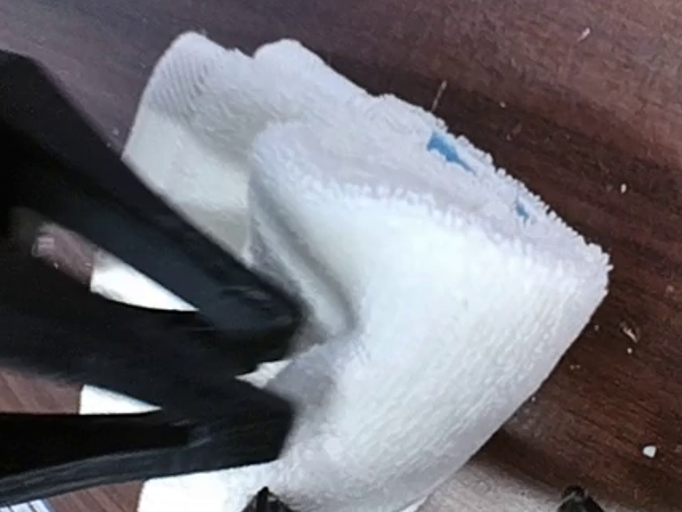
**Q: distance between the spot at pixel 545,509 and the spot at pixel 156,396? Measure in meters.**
0.092 meters

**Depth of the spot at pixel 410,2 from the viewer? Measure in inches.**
4.7 inches

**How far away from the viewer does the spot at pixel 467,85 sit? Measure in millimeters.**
113 millimeters

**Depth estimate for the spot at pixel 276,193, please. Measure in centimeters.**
9.1 centimeters

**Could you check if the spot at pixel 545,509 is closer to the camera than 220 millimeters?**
yes

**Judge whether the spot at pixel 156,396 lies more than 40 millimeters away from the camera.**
yes

